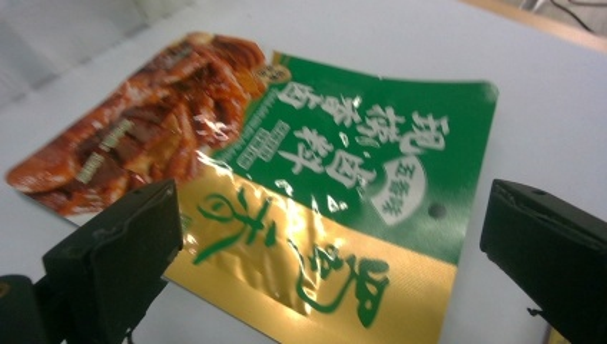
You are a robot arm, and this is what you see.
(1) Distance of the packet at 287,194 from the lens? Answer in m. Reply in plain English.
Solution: The packet at 287,194 lies at roughly 0.159 m from the camera.
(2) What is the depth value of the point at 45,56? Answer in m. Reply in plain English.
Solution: The z-distance from the camera to the point at 45,56 is 0.210 m.
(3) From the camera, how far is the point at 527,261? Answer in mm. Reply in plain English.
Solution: The point at 527,261 sits 72 mm from the camera.
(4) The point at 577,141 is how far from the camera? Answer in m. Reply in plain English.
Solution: The estimated depth of the point at 577,141 from the camera is 0.182 m.
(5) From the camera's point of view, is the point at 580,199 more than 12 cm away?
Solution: Yes
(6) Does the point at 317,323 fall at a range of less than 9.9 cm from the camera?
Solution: No
